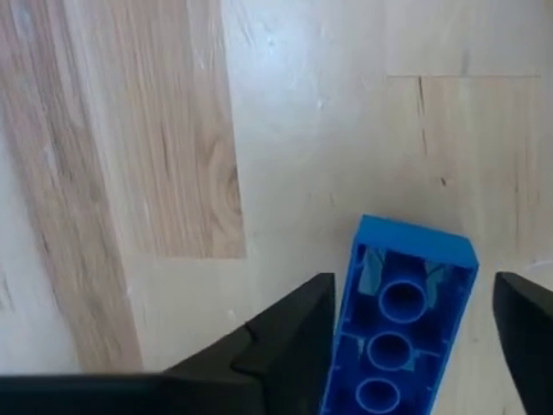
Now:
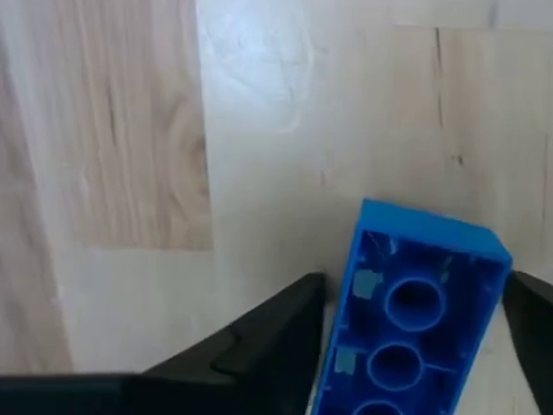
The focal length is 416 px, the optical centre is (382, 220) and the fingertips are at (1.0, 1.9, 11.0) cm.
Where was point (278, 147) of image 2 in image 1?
[294, 175]
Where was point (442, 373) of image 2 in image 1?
[430, 357]
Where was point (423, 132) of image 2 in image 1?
[410, 160]
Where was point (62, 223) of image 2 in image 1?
[129, 237]
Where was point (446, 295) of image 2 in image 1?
[428, 294]
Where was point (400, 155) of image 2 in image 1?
[392, 179]
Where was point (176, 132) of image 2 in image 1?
[214, 165]
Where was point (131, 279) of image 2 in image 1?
[183, 281]
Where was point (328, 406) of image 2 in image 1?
[337, 382]
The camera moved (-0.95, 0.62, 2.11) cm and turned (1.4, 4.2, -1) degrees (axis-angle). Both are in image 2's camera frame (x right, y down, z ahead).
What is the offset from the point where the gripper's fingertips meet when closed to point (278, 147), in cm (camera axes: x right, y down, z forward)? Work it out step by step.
Match in image 1: (294, 175)
Lens distortion: small
With the camera's turn undone = (294, 175) rotated by (-1.4, -4.2, 1) degrees = (263, 183)
Parallax in y = 183 - 147 = 36 px
Pixels from centre = 183 - 220 = -37 px
Depth = (focal length * move down - pixels from centre * move ahead) / parallax = (416 * 0.62 - (-37) * 2.11) / 36 = (257.92 - (-78.07)) / 36 = 335.99 / 36 = 9.3 cm
Right of the camera = (x - centre x) * depth / focal length = (278 - 382) * 9.3 / 416 = -2.3 cm
Down from the camera = (y - centre y) * depth / focal length = (147 - 220) * 9.3 / 416 = -1.6 cm
From the fingertips = (right, down, depth) - fingertips = (-2.3, -1.6, 9.3) - (1.0, 1.9, 11.0) = (-3.3, -3.5, -1.7) cm
Between the fingers? no
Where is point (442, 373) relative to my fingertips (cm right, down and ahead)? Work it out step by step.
Match in image 1: (430, 357)
Lens distortion: small
With the camera's turn undone = (430, 357) rotated by (-1.4, -4.2, 1) degrees = (397, 368)
Parallax in x = 397 - 442 = -45 px
Pixels from centre = 397 - 382 = 15 px
Depth = (focal length * move right - pixels from centre * move ahead) / parallax = (416 * (-0.95) - 15 * 2.11) / (-45) = (-395.2 - 31.65) / (-45) = -426.85 / (-45) = 9.5 cm
Right of the camera = (x - centre x) * depth / focal length = (442 - 382) * 9.5 / 416 = 1.4 cm
Down from the camera = (y - centre y) * depth / focal length = (373 - 220) * 9.5 / 416 = 3.5 cm
From the fingertips = (right, down, depth) - fingertips = (1.4, 3.5, 9.5) - (1.0, 1.9, 11.0) = (0.4, 1.6, -1.5) cm
Between the fingers? maybe
